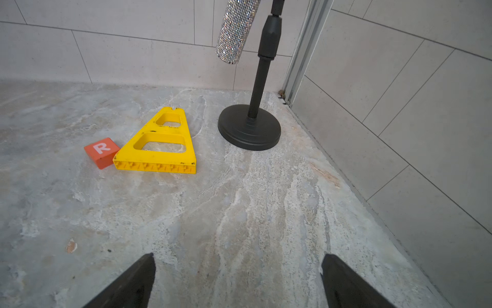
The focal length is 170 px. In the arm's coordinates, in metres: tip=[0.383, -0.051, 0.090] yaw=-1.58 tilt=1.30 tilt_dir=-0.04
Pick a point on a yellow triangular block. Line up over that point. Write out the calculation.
Yellow triangular block: at (132, 158)
Where the gripper would land: (225, 300)
Offset right in the image ≈ -0.130 m
Offset up in the image ≈ 0.129 m
Image right, in the arm's axes = (cos(yaw), sin(yaw)) = (cos(-1.58), sin(-1.58)) = (-0.009, -1.000)
Image up, in the arm's axes = (-sin(yaw), cos(yaw)) = (1.000, -0.009)
Move = offset right · image right + offset up · image up = -0.130 · (-0.009, -1.000) + 0.129 · (1.000, -0.009) = (0.130, 0.129) m
Goal = tip + move = (0.383, -0.051) + (0.130, 0.129) = (0.513, 0.078) m
Length of the move = √(0.130² + 0.129²) = 0.183 m
Lined up before moving (within 0.02 m)? 0.183 ≥ 0.02, so no
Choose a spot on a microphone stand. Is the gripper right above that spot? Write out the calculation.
Microphone stand: at (248, 125)
Where the gripper would land: (225, 300)
Offset right in the image ≈ 0.025 m
Offset up in the image ≈ 0.246 m
Image right, in the arm's axes = (cos(yaw), sin(yaw)) = (cos(-1.58), sin(-1.58)) = (-0.009, -1.000)
Image up, in the arm's axes = (-sin(yaw), cos(yaw)) = (1.000, -0.009)
Move = offset right · image right + offset up · image up = 0.025 · (-0.009, -1.000) + 0.246 · (1.000, -0.009) = (0.246, -0.027) m
Goal = tip + move = (0.383, -0.051) + (0.246, -0.027) = (0.629, -0.078) m
Length of the move = √(0.246² + (-0.027)²) = 0.247 m
Lined up (within 0.02 m)? 0.247 ≥ 0.02, so no
